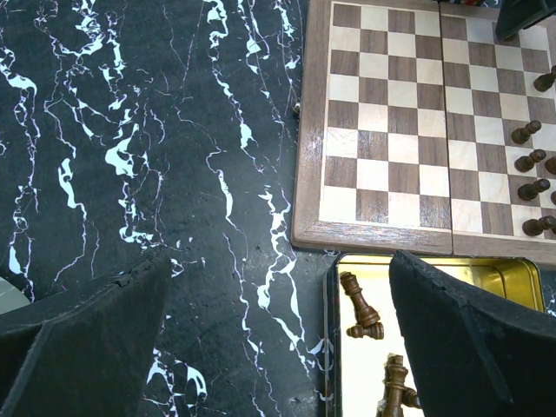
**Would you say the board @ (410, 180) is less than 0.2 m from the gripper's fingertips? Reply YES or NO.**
NO

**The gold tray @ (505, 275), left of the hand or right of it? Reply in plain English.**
My answer: right.

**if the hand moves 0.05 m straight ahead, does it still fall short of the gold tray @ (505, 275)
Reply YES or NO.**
YES

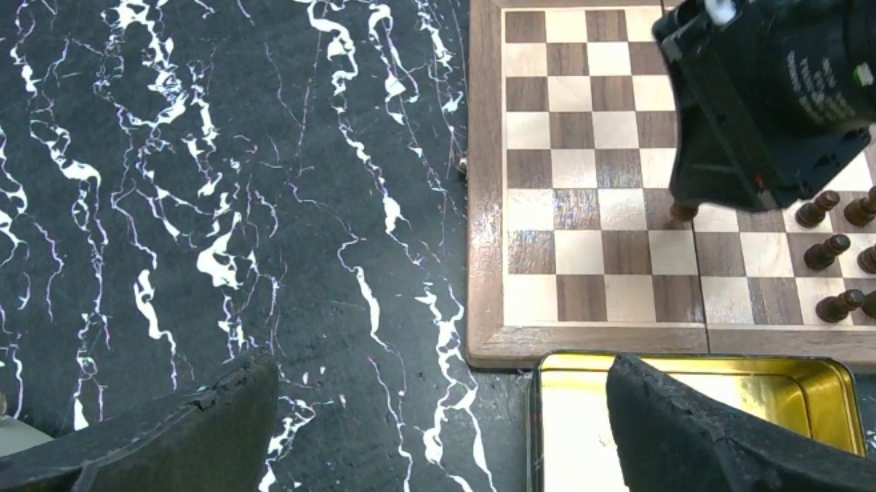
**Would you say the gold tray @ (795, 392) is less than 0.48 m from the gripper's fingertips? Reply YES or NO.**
YES

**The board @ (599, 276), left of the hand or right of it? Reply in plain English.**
My answer: right.

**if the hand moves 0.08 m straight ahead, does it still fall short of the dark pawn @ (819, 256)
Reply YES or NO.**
YES

